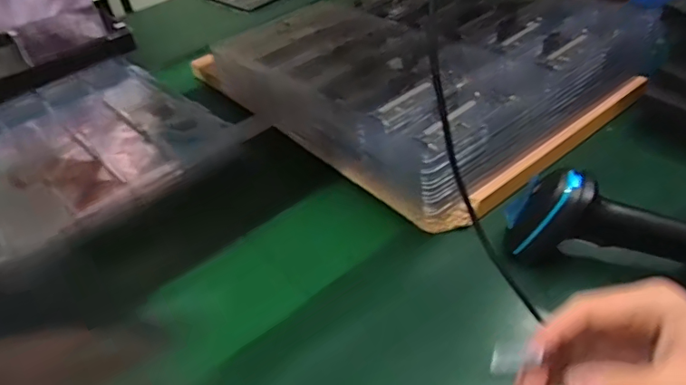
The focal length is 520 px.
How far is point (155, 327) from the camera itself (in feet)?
1.575

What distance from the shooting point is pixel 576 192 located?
42.3 cm

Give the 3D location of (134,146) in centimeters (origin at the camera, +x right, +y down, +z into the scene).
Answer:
(-28.2, -6.2, 70.7)

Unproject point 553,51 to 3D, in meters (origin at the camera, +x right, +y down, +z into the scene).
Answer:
(0.246, -0.165, 0.603)

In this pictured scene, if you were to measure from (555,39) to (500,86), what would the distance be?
0.115 m

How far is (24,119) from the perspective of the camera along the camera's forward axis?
2.572 feet

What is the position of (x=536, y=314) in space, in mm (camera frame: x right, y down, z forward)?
(147, 93, 392)

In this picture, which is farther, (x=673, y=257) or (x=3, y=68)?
(x=3, y=68)

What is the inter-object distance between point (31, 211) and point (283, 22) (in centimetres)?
42.8

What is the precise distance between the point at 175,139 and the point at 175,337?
0.318m

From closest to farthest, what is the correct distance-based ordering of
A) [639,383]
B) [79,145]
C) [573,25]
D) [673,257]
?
[639,383] → [673,257] → [573,25] → [79,145]

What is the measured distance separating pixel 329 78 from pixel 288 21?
0.691 feet

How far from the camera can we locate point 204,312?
0.493 m

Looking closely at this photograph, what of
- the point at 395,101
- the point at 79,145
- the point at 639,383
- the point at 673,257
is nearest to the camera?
the point at 639,383

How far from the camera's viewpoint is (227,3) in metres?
1.169

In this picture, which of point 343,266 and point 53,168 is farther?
point 53,168

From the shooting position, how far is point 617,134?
24.21 inches

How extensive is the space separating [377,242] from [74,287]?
0.306 meters

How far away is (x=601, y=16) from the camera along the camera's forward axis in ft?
2.148

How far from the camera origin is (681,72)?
55.1 cm

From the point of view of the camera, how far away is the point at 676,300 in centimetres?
29.4

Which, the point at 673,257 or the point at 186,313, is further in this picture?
the point at 186,313

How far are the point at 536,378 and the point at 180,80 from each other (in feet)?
2.726
